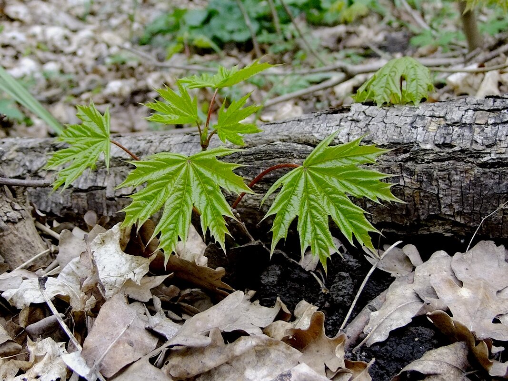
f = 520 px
Question: Compute the depth of the brown fallen leaf at (116, 337) in camera coordinates. (in millimetres) Number only.
Answer: 303

Question: distance from the green plant sprout at (216, 177) to the thin twig at (364, 283)? (in millimetres) Number only.
Answer: 125

Question: Using depth, how far is the brown fallen leaf at (116, 337) from the dry oak leaf at (116, 262)? (in millimetres) Number only.
Answer: 60

Question: Is the camera more than 800 mm away from the thin twig at (364, 283)? True or false?
Answer: false

Question: camera to the pale dead leaf at (233, 316) distance pls
(in millimetres) Number only.
Answer: 317

Question: Camera distance of the green plant sprout at (216, 177)? (in millimetres) Number only.
Answer: 311

Question: Find the distance between the dry oak leaf at (116, 262) and the camera. (in millimetres) Number only.
Answer: 349

Question: Depth of the light green new foliage at (328, 196) from the viewer? (in millimetres) Number only.
Answer: 313

